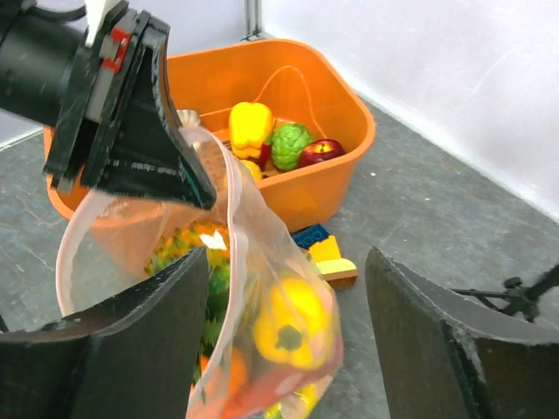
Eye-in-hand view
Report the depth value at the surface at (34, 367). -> Approximately 5 centimetres.
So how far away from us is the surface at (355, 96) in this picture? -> About 50 centimetres from the camera.
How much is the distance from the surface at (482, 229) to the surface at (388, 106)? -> I'd say 31 centimetres.
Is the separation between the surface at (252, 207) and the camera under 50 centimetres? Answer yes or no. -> Yes
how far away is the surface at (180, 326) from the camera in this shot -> Around 11 centimetres.
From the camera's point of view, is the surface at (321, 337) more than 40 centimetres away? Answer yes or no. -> No
